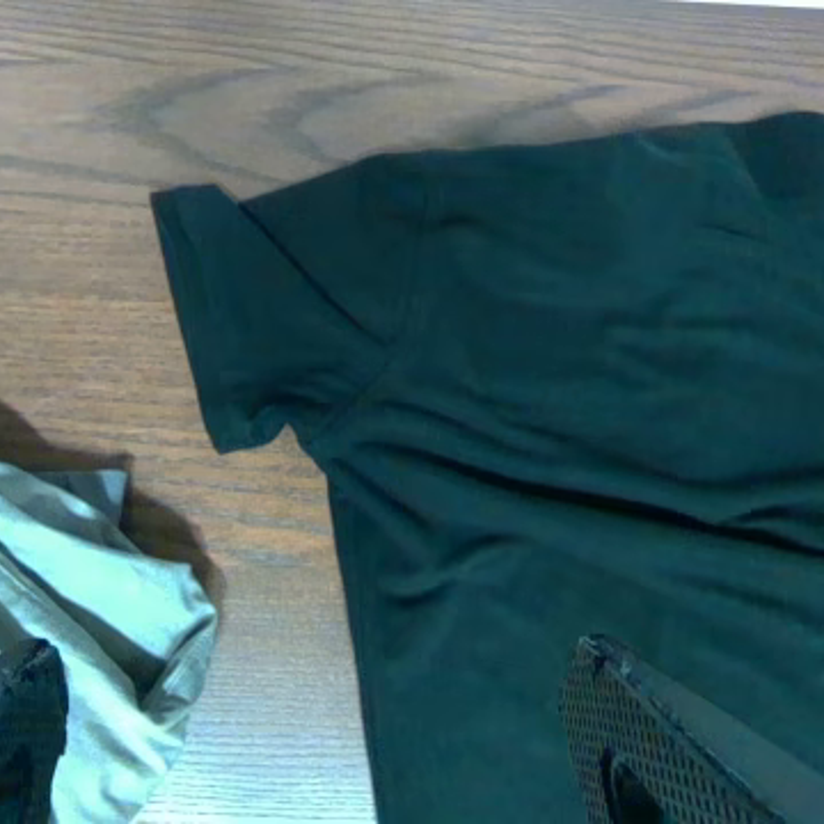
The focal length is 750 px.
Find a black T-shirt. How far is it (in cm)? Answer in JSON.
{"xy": [655, 399], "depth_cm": 41.2}
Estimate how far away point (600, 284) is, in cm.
42.4
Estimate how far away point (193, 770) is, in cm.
35.9
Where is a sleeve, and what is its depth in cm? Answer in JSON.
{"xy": [289, 262], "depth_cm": 41.4}
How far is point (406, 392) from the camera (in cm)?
40.3
